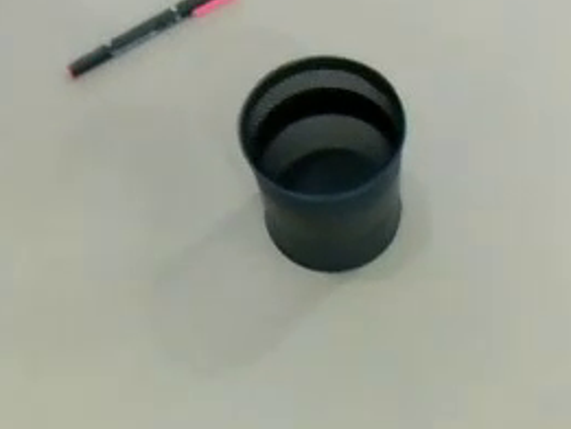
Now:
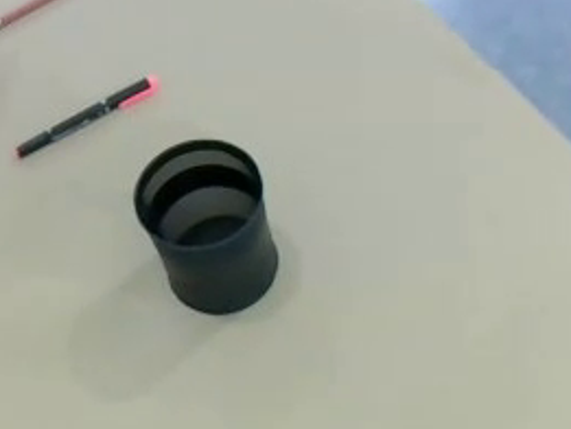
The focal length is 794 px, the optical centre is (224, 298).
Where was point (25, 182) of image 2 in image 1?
[83, 107]
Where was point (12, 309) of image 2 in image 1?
[72, 263]
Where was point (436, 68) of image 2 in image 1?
out of view
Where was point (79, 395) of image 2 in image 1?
[163, 370]
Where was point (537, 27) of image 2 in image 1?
out of view
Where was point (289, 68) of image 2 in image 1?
out of view
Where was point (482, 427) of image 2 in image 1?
out of view
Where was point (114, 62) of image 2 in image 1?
out of view
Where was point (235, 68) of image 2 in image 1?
out of view
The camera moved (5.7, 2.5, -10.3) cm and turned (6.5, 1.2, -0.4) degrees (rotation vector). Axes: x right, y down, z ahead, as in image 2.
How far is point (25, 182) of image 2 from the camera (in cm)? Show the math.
Match in image 1: (83, 107)
Lens distortion: too large to triangulate
Depth by eye ≈ 64.4 cm
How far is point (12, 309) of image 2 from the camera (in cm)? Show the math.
Match in image 1: (72, 263)
Lens distortion: too large to triangulate
Depth by eye ≈ 59.3 cm
